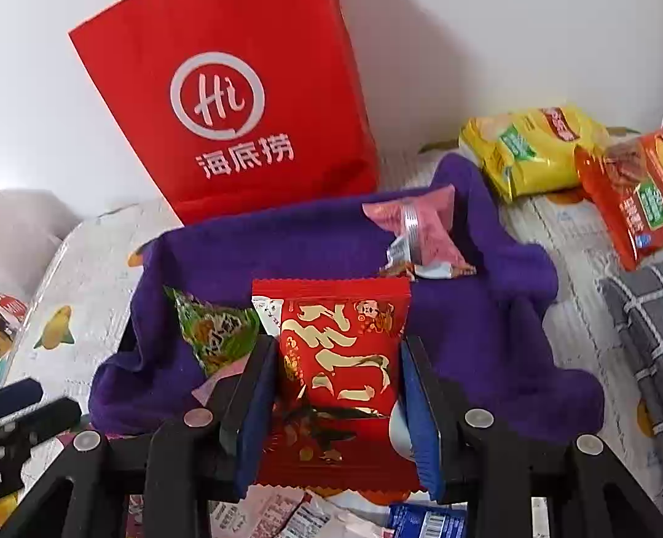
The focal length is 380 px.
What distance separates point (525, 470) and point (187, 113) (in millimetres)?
337

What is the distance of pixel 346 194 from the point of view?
1.203 feet

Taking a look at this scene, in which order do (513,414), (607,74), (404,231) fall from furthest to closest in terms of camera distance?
(607,74) → (404,231) → (513,414)

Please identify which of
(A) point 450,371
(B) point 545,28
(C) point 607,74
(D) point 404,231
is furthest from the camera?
(C) point 607,74

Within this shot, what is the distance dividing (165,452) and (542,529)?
0.736 feet

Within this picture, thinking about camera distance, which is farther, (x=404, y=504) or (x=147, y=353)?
(x=147, y=353)

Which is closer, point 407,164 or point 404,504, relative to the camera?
point 404,504

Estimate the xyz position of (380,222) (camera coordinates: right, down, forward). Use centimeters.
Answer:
(4.1, -3.9, 31.4)

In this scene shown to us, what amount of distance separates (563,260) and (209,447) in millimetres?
311

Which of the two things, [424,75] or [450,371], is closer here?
[450,371]

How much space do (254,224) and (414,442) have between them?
304 millimetres

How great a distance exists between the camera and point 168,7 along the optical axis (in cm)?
22.0

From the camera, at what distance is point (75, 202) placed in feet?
1.713

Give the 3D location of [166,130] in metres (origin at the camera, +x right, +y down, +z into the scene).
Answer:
(-0.155, -0.127, 0.310)

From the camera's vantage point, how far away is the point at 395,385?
10.4 centimetres

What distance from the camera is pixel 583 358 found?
8.85 inches

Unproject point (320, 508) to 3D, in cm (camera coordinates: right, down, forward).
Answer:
(-0.8, 15.4, 20.8)

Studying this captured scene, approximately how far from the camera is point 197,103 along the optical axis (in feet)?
0.946

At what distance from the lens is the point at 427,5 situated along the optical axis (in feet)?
1.042

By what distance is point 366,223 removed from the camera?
1.112 ft

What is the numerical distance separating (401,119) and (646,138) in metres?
0.284

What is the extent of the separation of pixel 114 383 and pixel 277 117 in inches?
10.45

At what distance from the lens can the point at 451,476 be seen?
2.53 inches
